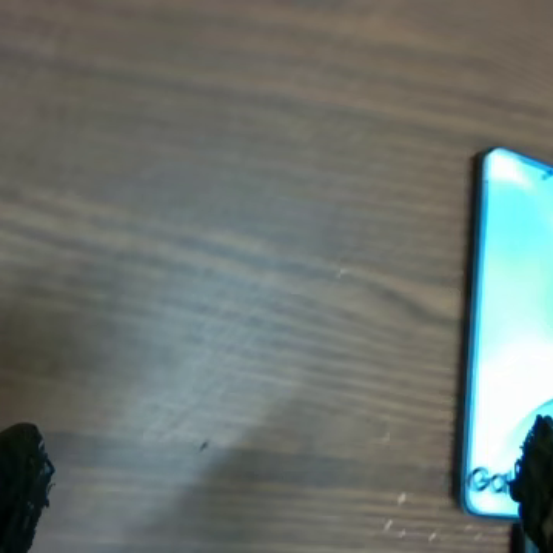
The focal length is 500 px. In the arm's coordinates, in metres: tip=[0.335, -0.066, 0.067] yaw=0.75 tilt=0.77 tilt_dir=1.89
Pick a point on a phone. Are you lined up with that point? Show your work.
Phone: pixel (535, 331)
Where the gripper would land if lowered straight down: (201, 427)
Offset right in the image ≈ 0.140 m
Offset up in the image ≈ 0.038 m
Image right, in the arm's axes = (cos(yaw), sin(yaw)) = (cos(0.75), sin(0.75)) = (0.732, 0.682)
Image up, in the arm's axes = (-sin(yaw), cos(yaw)) = (-0.682, 0.732)
Move = offset right · image right + offset up · image up = 0.140 · (0.732, 0.682) + 0.038 · (-0.682, 0.732) = (0.077, 0.123) m
Target = tip + move = (0.335, -0.066) + (0.077, 0.123) = (0.412, 0.057) m
Length of the move = √(0.077² + 0.123²) = 0.145 m
Lined up (within 0.02 m)? 0.145 ≥ 0.02, so no
